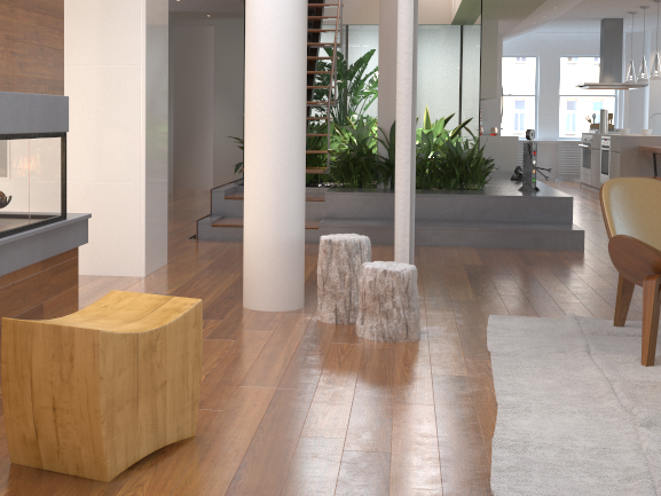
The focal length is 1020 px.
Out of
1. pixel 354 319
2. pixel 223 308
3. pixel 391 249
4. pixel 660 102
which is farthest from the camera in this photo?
pixel 660 102

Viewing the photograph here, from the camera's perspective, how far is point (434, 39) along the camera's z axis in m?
13.5

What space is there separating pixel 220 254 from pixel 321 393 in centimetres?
379

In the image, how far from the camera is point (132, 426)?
2.89 m

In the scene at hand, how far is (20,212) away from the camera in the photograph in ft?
13.9

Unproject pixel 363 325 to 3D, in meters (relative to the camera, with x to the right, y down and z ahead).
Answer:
(0.15, 0.35, 4.71)

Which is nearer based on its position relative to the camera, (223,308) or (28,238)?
(28,238)

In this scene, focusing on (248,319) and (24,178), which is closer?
(24,178)

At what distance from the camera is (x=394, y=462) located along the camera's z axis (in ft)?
9.98

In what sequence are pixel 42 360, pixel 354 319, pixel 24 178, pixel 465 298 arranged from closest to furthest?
pixel 42 360, pixel 24 178, pixel 354 319, pixel 465 298

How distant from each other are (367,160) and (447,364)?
5.23m

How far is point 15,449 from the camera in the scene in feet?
9.55

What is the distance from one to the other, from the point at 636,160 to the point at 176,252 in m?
7.53

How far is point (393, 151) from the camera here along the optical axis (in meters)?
9.13

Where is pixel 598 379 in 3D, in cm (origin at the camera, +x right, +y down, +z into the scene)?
(101, 50, 397)

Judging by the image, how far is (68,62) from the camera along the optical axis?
6230 mm

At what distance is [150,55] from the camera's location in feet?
20.7

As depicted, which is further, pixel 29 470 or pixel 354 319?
pixel 354 319

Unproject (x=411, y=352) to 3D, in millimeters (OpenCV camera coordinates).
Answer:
(348, 447, 4456)

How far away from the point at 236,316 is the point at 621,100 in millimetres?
13987

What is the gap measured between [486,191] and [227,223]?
2380mm

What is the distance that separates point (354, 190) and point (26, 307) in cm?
498

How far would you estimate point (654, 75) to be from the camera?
12.8 m
